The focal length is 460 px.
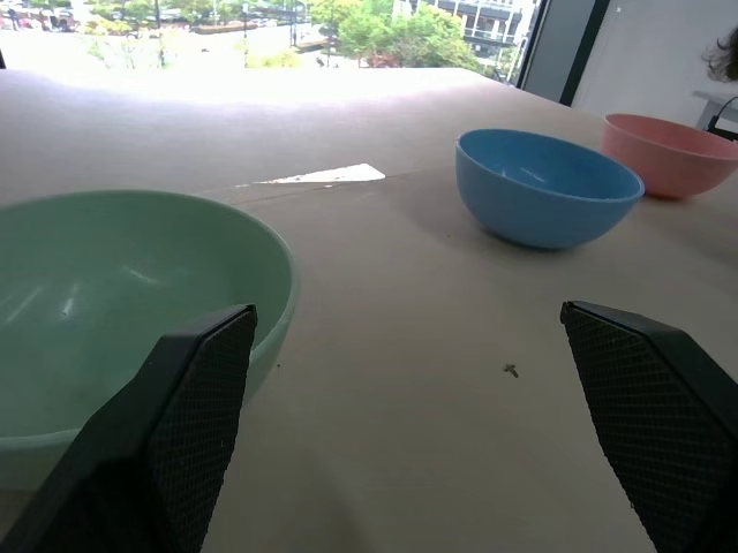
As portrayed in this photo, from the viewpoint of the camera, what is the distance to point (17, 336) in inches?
6.53

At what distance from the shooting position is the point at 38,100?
0.448 m

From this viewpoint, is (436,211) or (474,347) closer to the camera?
(474,347)

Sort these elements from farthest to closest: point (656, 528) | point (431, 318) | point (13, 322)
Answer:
1. point (431, 318)
2. point (13, 322)
3. point (656, 528)

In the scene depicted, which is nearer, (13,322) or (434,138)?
(13,322)

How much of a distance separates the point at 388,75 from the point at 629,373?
2.470 feet

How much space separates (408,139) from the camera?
47.9cm

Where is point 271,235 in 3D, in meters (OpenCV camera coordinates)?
(-0.041, -0.017, 0.188)

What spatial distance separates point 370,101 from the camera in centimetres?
58.6

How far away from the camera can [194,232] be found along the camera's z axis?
0.678ft

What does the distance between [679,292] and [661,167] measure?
0.176 m

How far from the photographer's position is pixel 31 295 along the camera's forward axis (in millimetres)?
177

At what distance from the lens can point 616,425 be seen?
0.082 metres

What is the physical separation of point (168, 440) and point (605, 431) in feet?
0.252

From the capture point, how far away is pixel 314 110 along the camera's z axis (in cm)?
52.5

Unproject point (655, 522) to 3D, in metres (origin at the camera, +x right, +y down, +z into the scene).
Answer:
(0.045, 0.040, 0.071)

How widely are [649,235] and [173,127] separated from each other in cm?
43.1

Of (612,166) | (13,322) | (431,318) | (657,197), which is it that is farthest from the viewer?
(657,197)

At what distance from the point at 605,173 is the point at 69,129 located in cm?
44.5

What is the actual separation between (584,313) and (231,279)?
0.152 m

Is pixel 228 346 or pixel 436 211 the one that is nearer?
pixel 228 346

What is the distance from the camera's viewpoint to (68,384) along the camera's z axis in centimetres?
16.9

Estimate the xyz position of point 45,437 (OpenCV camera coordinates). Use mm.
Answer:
(-73, 36, 99)
